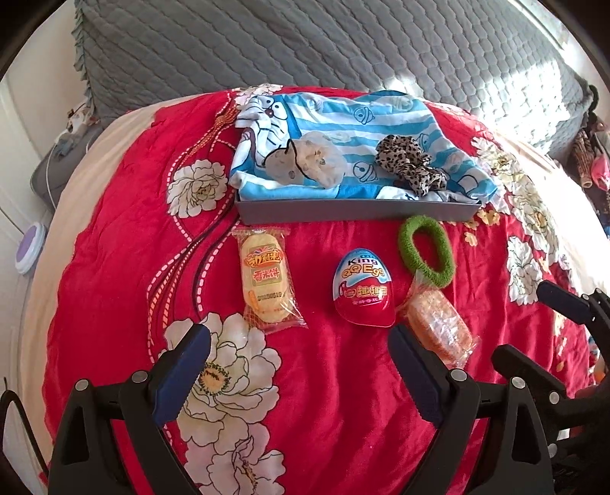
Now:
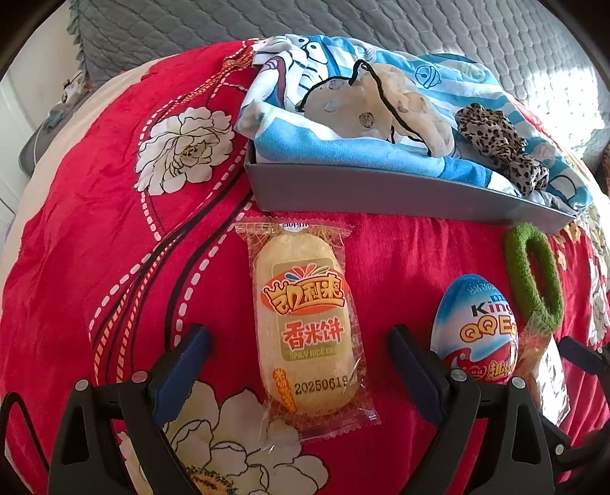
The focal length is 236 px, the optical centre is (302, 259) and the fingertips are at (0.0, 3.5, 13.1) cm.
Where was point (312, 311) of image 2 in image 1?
[265, 265]
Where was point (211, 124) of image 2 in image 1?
[212, 172]
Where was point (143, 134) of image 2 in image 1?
[169, 178]
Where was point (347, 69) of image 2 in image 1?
[301, 120]
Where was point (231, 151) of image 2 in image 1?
[226, 191]
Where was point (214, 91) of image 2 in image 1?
[211, 146]
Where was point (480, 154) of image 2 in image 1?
[388, 173]
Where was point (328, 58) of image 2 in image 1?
[288, 113]
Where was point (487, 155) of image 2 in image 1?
[393, 173]
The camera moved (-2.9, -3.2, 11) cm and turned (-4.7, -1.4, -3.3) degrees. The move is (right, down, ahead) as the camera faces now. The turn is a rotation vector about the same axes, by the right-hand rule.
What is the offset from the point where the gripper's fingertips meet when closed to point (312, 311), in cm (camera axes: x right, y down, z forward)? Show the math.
In image 1: (265, 265)
Lens distortion: small
With the camera's turn undone = (265, 265) rotated by (4.7, 1.4, 3.3) degrees = (271, 244)
Disparity in y = 244 − 311 = -67 px
Pixels from centre = 244 − 259 = -15 px
Depth = (focal length × move down − pixels from centre × move ahead) ÷ disparity = (236 × (-3.2) − (-15) × 11) ÷ (-67) = (-755.2 − (-165)) ÷ (-67) = -590.2 ÷ (-67) = 8.8 cm
Right of the camera = (x − centre x) × depth ÷ focal length = (312 − 302) × 8.8 ÷ 236 = 0.4 cm
Down from the camera = (y − centre y) × depth ÷ focal length = (311 − 259) × 8.8 ÷ 236 = 1.9 cm
From the fingertips = (right, down, depth) − fingertips = (0.4, 1.9, 8.8) − (0.0, 3.5, 13.1) = (0.4, -1.6, -4.3) cm
Between the fingers? no
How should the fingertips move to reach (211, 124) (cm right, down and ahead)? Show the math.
In image 1: (212, 172)
Lens distortion: too large to triangulate
Depth ≈ 15.4 cm
Right of the camera ≈ -7.2 cm
Down from the camera ≈ -10.7 cm
From the fingertips = (right, down, depth) − fingertips = (-7.2, -10.7, 15.4) − (0.0, 3.5, 13.1) = (-7.2, -14.2, 2.3) cm
Between the fingers? no
